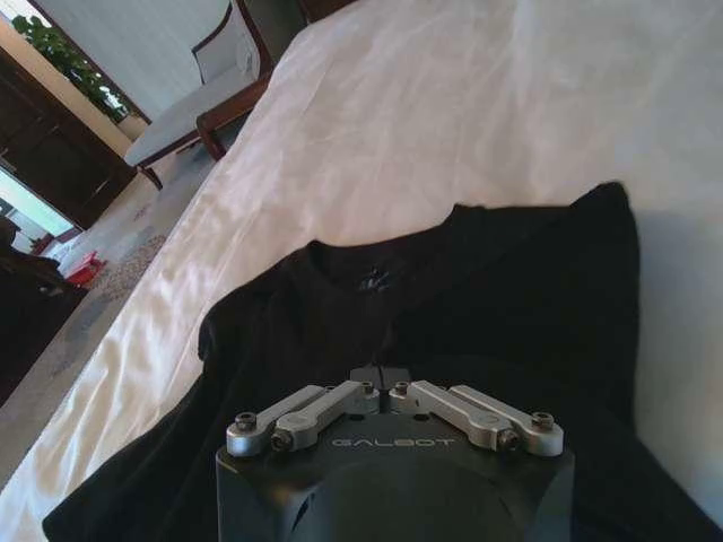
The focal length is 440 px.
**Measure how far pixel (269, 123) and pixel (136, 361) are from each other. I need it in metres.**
0.566 metres

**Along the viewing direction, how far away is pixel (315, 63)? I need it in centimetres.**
100.8 centimetres

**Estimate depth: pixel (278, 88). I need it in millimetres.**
1094 millimetres

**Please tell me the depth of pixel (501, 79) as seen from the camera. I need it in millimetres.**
520 millimetres

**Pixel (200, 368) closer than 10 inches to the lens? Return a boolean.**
false

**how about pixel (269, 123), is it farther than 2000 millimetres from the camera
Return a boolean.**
false

